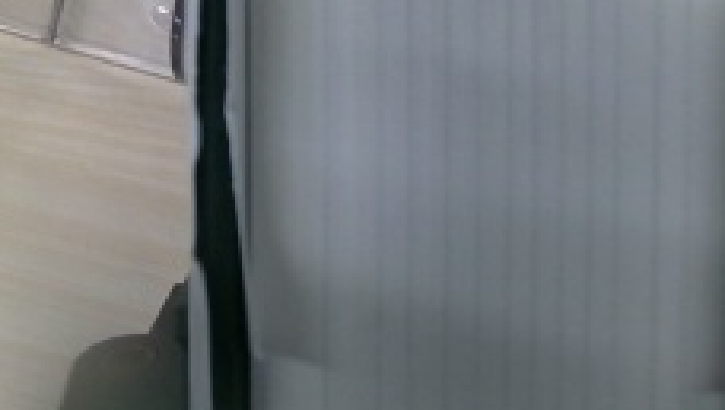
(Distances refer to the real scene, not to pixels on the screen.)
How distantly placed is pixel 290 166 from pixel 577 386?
0.030 meters

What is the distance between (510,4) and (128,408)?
1.99 inches

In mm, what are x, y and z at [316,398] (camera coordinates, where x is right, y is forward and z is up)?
(-4, 59, -17)

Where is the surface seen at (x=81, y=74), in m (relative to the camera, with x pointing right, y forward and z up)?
(-0.113, 0.275, 0.052)

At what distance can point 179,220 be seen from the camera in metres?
0.283

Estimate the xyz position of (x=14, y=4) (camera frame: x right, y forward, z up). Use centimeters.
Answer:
(-13.8, 27.1, 7.9)

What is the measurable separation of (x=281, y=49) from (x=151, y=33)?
23.6cm

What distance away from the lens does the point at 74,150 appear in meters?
0.279

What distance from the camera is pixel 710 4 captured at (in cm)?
5.6

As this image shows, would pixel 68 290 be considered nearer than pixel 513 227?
No

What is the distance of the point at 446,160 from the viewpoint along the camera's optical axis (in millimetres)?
57

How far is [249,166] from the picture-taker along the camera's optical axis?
0.057 m

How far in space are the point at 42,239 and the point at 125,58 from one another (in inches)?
3.26

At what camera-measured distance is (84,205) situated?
0.282 metres

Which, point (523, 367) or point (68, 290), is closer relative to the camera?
point (523, 367)

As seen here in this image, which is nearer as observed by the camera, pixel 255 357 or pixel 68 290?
pixel 255 357

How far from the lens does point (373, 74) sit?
0.057 m

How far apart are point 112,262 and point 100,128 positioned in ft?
0.181

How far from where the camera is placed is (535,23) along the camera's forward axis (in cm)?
5.6

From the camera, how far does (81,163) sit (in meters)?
0.279
